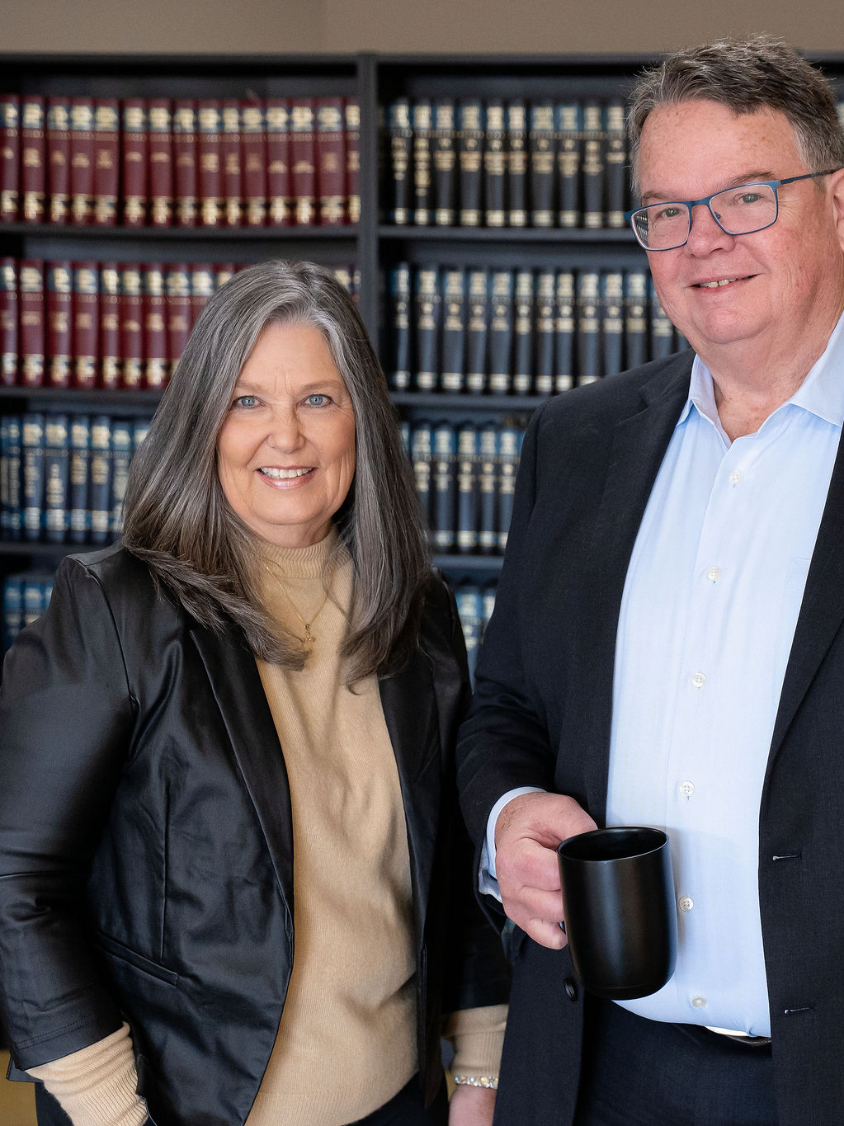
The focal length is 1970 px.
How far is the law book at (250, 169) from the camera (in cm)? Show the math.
Endpoints: (252, 97), (254, 226)
Actual size ≈ 25.9 cm
Size in pixels = √((254 − 252)² + (226 − 97)²) = 129 px
Distance from the camera = focal length × actual size ÷ size in pixels = 1970 × 25.9 ÷ 129 = 395.5 cm
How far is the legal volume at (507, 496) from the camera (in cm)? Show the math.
Endpoints: (511, 425), (501, 551)
Actual size ≈ 25.8 cm
Size in pixels = √((511 − 501)² + (551 − 425)²) = 126 px
Distance from the camera = focal length × actual size ÷ size in pixels = 1970 × 25.8 ÷ 126 = 403.4 cm
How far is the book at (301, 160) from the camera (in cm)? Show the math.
Endpoints: (301, 97), (304, 225)
Actual size ≈ 25.6 cm
Size in pixels = √((304 − 301)² + (225 − 97)²) = 128 px
Distance from the camera = focal length × actual size ÷ size in pixels = 1970 × 25.6 ÷ 128 = 394.0 cm
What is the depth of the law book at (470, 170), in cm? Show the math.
Endpoints: (471, 99), (470, 225)
Actual size ≈ 25.4 cm
Size in pixels = √((471 − 470)² + (225 − 99)²) = 126 px
Distance from the camera = focal length × actual size ÷ size in pixels = 1970 × 25.4 ÷ 126 = 397.1 cm
